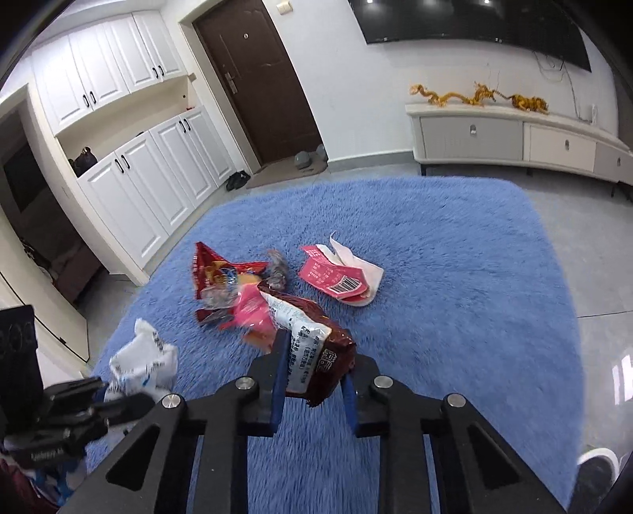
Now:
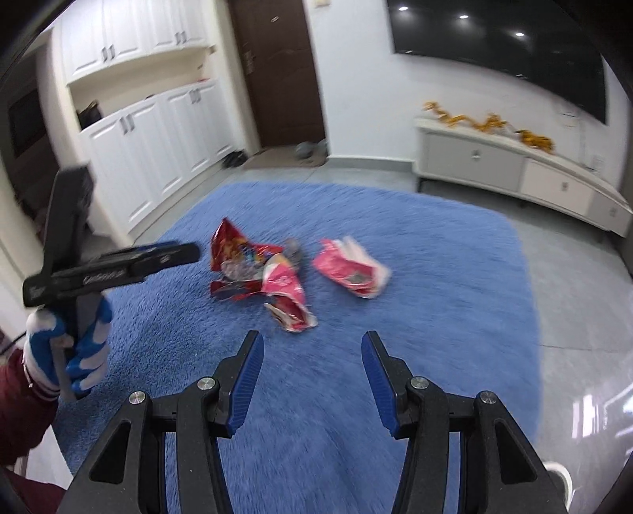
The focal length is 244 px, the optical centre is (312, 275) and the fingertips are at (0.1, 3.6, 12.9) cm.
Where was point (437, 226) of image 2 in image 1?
[438, 208]
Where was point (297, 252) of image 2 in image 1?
[280, 266]
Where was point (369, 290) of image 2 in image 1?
[360, 296]
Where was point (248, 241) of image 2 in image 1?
[230, 262]
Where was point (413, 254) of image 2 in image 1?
[413, 244]
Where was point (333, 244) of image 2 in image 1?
[317, 249]
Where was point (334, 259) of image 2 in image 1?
[319, 267]
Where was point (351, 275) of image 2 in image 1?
[339, 282]
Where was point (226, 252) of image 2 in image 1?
[209, 277]
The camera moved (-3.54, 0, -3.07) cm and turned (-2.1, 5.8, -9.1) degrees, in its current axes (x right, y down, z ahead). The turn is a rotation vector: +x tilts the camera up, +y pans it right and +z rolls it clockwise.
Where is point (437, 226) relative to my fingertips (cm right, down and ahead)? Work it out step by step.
In image 1: (438, 208)
Lens distortion: large, but it mostly cancels out here
Corrected for the turn = (438, 208) rotated by (2.1, -5.8, 9.1) degrees = (418, 220)
Parallax in x = 418 - 437 = -19 px
Pixels from centre = 418 - 312 = 106 px
Depth = (focal length · move right - pixels from centre · move ahead) / parallax = (244 · (-3.54) - 106 · (-3.07)) / (-19) = (-863.76 - (-325.42)) / (-19) = -538.34 / (-19) = 28.3 cm
Right of the camera ≈ 16.2 cm
Down from the camera ≈ -6.4 cm
Offset = (right, down, depth) - fingertips = (16.2, -6.4, 28.3) - (0.1, 3.6, 12.9) = (16.1, -10.0, 15.4) cm
If I closed now, would that point be between the fingertips? no
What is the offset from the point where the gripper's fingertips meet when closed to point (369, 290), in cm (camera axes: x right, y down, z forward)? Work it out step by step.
In image 1: (360, 296)
Lens distortion: small
Corrected for the turn = (360, 296) rotated by (2.1, -5.8, 9.1) degrees = (332, 292)
Parallax in x = 332 - 369 = -37 px
Pixels from centre = 332 - 312 = 20 px
Depth = (focal length · move right - pixels from centre · move ahead) / parallax = (244 · (-3.54) - 20 · (-3.07)) / (-37) = (-863.76 - (-61.4)) / (-37) = -802.36 / (-37) = 21.7 cm
Right of the camera = (x - centre x) · depth / focal length = (369 - 312) · 21.7 / 244 = 5.1 cm
Down from the camera = (y - centre y) · depth / focal length = (290 - 275) · 21.7 / 244 = 1.3 cm
Offset = (right, down, depth) - fingertips = (5.1, 1.3, 21.7) - (0.1, 3.6, 12.9) = (5.0, -2.3, 8.8) cm
If I closed now, would that point be between the fingertips? no
